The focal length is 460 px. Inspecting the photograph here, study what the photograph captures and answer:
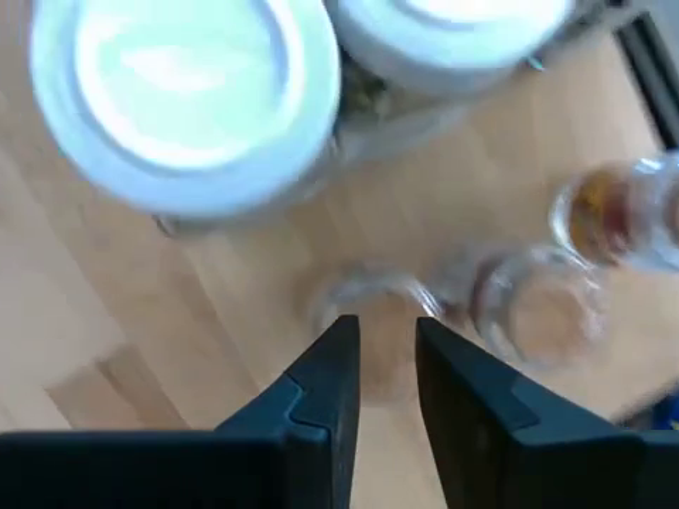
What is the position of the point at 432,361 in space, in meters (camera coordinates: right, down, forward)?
(0.018, 0.021, 0.088)

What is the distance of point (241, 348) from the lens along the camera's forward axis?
0.18 metres

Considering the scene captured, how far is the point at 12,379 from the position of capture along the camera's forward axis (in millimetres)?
209

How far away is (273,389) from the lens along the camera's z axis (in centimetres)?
7.0

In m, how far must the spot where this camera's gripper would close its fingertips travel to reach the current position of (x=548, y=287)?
0.05

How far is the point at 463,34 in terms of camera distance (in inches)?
2.93

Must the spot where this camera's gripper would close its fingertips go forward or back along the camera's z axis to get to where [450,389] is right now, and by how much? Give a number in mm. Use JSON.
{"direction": "back", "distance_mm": 30}

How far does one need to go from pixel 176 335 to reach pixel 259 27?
7.02 inches

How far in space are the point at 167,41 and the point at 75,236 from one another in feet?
0.57

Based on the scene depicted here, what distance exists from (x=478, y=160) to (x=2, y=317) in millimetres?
220

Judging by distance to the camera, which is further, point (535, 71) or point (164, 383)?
point (164, 383)

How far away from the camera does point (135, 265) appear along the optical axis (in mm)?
213

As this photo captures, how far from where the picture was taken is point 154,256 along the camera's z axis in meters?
0.21

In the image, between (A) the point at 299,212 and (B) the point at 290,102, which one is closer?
(B) the point at 290,102

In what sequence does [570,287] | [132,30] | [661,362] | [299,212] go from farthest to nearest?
[661,362] > [299,212] > [570,287] > [132,30]

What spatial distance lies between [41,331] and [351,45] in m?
0.20

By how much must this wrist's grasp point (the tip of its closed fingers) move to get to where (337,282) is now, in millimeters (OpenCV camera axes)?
(-13, -8, 71)

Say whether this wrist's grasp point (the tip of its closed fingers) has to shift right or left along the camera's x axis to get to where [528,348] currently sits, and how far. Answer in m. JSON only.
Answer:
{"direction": "right", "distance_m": 0.041}

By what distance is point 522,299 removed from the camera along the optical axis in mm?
127

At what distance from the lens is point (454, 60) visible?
0.07m

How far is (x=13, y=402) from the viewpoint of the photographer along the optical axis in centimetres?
20.9

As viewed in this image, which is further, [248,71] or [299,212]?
[299,212]

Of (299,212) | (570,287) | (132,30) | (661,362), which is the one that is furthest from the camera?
(661,362)

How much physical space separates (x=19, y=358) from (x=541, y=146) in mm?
248

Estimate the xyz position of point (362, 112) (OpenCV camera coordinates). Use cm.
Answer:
(0.5, -3.1, 9.9)

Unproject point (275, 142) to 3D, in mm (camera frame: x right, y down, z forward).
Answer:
(-10, -17, 68)

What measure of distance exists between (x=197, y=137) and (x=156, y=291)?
0.17m
